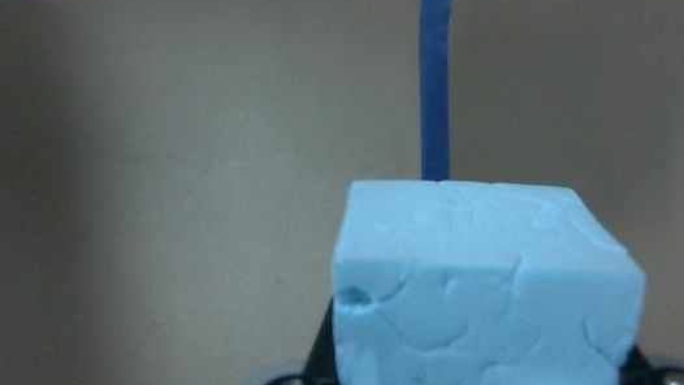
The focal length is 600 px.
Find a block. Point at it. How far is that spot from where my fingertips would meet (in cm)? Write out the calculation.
Where the fingertips would meet: at (463, 324), depth ≈ 16.0 cm
Block: at (489, 301), depth ≈ 11.7 cm
Ahead = object depth - fingertip depth = 11.7 - 16.0 = -4.3 cm
Right of the fingertips ≈ 0.2 cm
Down from the fingertips ≈ -2.0 cm
Total distance = sqrt(ahead^2 + right^2 + down^2) = sqrt((-4.3)^2 + 0.2^2 + (-2.0)^2) = 4.7 cm
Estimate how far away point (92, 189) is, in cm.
22.3
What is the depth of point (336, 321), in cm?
11.7
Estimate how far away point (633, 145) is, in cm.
21.0
